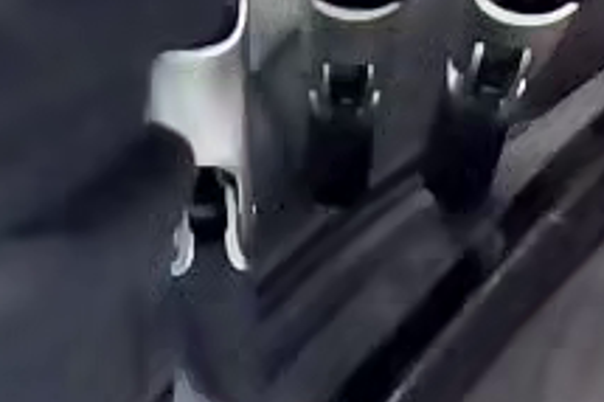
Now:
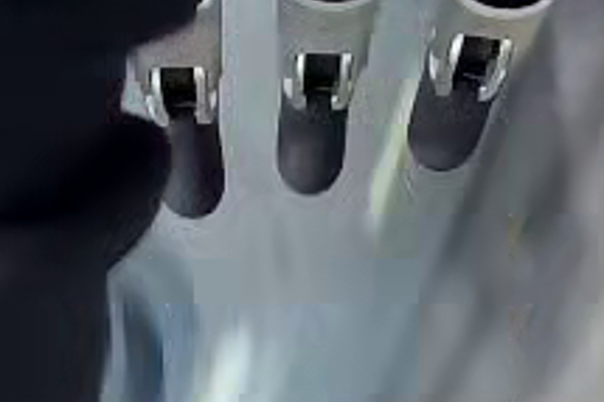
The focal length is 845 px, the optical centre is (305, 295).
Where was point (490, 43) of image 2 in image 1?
on the gripper
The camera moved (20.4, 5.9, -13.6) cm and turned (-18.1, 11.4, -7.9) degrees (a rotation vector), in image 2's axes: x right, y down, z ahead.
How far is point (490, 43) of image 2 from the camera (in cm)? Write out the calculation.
In image 1: it moves with the camera, so can't triangulate
Depth ≈ 15.7 cm
